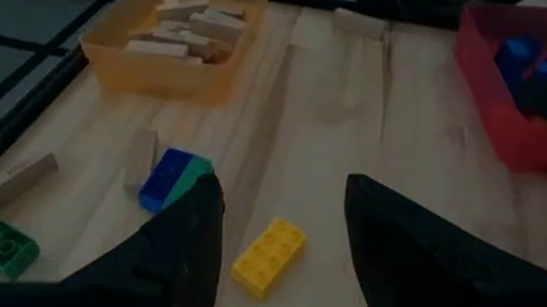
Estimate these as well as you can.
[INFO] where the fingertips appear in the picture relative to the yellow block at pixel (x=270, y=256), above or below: above
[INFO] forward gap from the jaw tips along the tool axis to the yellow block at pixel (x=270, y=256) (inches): 8
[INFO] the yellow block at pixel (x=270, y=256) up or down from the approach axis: down
